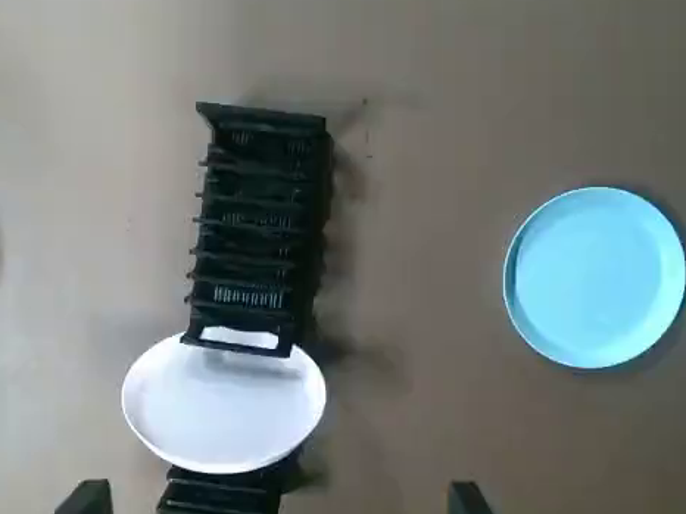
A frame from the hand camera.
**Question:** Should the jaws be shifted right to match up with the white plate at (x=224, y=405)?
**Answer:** No.

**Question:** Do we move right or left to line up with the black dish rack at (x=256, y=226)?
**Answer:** Left.

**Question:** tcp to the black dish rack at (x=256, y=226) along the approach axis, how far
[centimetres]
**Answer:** 41.8 cm.

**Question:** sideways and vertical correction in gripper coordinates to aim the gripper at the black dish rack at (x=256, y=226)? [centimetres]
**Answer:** Left 5.1 cm, up 6.7 cm.

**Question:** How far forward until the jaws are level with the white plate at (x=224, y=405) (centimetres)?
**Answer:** 37.2 cm.

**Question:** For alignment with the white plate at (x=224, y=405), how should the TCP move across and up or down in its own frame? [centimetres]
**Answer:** Left 7.9 cm, down 10.1 cm.

